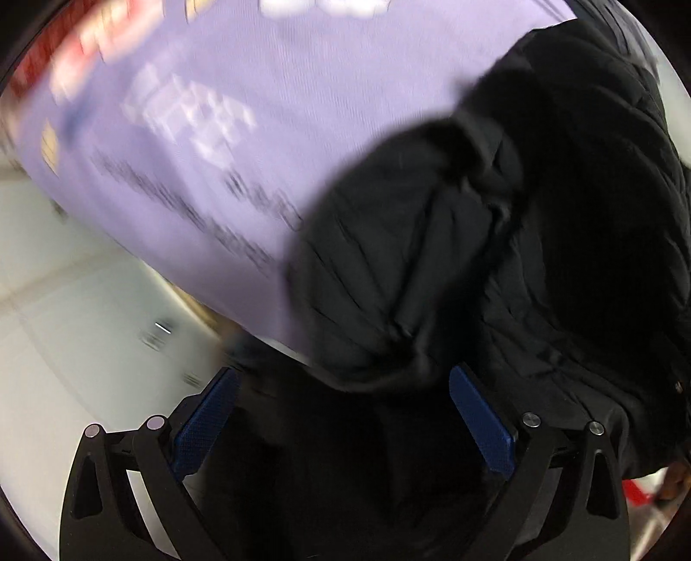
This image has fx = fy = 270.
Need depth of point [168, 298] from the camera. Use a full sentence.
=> The distance between the lens and point [168, 298] is 68.0 centimeters.
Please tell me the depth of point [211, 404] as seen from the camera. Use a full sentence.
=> Point [211, 404] is at a depth of 8.1 centimeters.
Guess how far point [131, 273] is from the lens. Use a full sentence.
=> From the lens, point [131, 273] is about 59.3 centimeters away.
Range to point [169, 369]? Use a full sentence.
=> From the lens, point [169, 369] is about 55.4 centimeters away.
